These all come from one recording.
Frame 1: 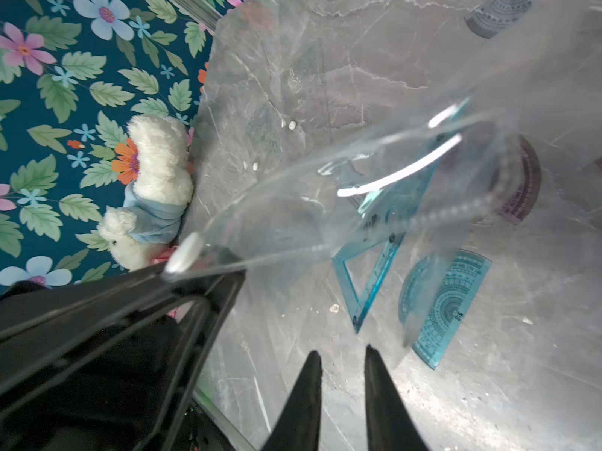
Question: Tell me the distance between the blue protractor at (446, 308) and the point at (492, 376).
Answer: 2.1 inches

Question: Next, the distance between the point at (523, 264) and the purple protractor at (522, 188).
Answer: 2.2 inches

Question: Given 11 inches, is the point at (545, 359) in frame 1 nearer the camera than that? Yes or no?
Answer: yes

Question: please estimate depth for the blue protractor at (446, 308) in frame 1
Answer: 8.0 inches

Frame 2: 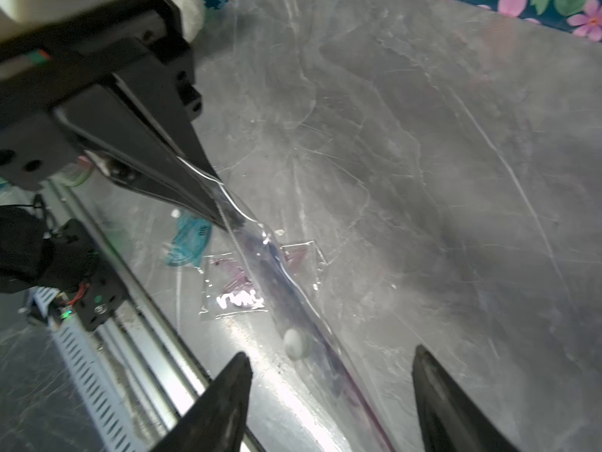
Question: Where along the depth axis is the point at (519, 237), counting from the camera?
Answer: 11.6 inches

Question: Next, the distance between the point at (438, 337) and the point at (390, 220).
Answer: 5.8 inches

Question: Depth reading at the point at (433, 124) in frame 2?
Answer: 14.8 inches

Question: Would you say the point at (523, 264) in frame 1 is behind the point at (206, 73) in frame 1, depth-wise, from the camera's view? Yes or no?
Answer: no

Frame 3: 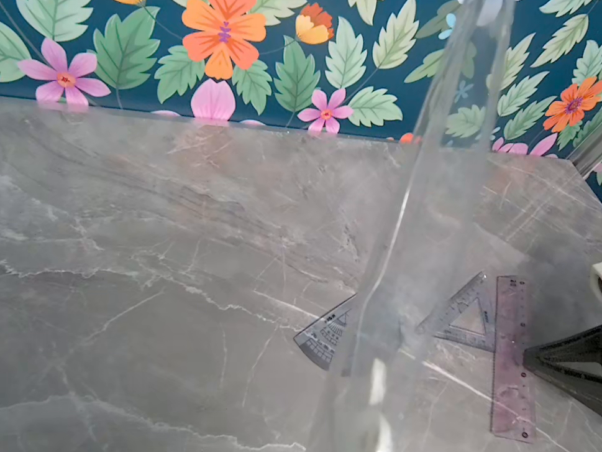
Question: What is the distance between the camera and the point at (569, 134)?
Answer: 24.0 inches

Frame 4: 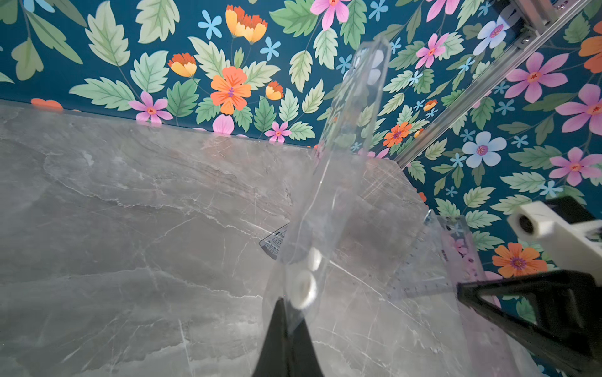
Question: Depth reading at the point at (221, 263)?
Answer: 10.8 inches

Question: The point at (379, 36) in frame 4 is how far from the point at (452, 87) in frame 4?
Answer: 11.6 inches

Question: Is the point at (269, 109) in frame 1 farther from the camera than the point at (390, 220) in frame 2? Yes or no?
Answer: yes

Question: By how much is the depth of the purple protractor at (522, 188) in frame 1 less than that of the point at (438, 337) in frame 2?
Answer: 4.4 inches

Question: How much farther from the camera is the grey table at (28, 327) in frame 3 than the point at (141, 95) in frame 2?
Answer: 5.9 inches

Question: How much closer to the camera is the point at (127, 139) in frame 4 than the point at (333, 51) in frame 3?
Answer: 4.1 inches

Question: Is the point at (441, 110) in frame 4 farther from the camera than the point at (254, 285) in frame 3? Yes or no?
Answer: yes

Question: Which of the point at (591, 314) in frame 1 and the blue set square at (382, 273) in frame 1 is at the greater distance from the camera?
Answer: the blue set square at (382, 273) in frame 1

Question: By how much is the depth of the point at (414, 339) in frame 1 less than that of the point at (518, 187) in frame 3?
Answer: 12.3 inches

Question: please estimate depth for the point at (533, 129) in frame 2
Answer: 13.0 inches

